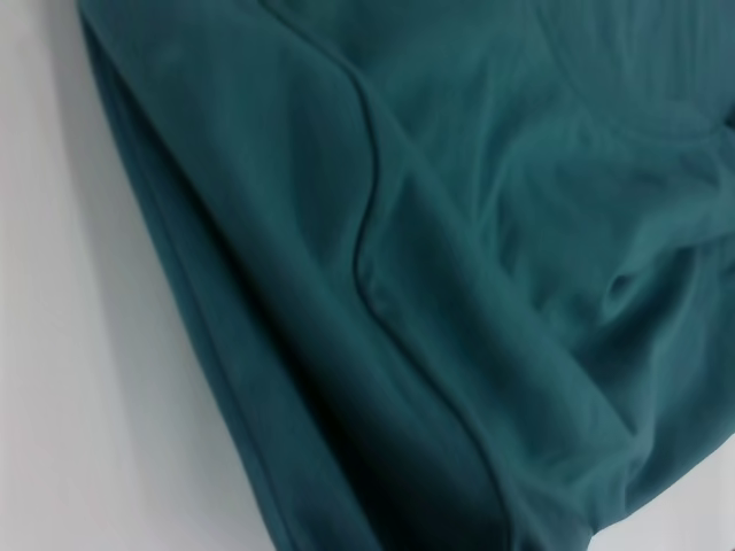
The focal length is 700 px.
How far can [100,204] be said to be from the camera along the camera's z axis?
174 mm

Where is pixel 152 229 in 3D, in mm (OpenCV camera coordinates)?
(-55, -14, 184)

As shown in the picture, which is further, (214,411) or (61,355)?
(214,411)

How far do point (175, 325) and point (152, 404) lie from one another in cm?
2.1

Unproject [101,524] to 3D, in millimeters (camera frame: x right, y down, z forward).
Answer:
(-63, 59, 172)

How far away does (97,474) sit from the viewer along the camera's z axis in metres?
0.172

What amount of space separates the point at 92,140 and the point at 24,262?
0.034 m

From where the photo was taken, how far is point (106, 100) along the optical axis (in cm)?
17.6

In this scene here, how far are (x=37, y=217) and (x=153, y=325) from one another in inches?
1.52

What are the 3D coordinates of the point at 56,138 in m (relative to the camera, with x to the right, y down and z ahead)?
(-0.072, -0.034, 0.167)

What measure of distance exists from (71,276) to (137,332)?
22mm

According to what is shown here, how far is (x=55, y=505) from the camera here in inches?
6.50

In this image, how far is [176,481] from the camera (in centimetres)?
18.6

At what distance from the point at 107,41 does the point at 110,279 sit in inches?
2.35

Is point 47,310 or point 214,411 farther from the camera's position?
point 214,411

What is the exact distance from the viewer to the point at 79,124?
0.171 m

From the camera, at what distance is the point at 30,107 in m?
0.163

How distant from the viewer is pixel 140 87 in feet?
0.597

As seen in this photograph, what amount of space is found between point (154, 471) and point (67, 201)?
71 millimetres

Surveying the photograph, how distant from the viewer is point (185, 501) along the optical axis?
188mm

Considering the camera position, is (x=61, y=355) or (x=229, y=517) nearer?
(x=61, y=355)
